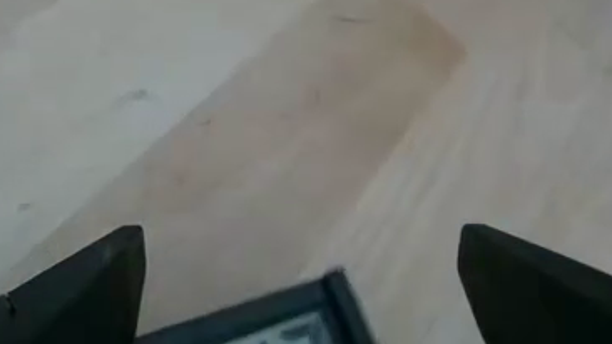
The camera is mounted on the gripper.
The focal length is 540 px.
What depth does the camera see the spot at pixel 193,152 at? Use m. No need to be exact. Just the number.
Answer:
0.10
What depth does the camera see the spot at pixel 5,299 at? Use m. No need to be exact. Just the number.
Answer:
0.07
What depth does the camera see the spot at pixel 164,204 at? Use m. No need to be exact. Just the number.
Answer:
0.10
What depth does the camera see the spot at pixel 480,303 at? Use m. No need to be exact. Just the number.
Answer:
0.10
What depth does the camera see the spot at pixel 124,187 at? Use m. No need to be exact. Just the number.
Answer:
0.10
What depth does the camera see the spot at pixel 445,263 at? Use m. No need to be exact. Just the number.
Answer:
0.11
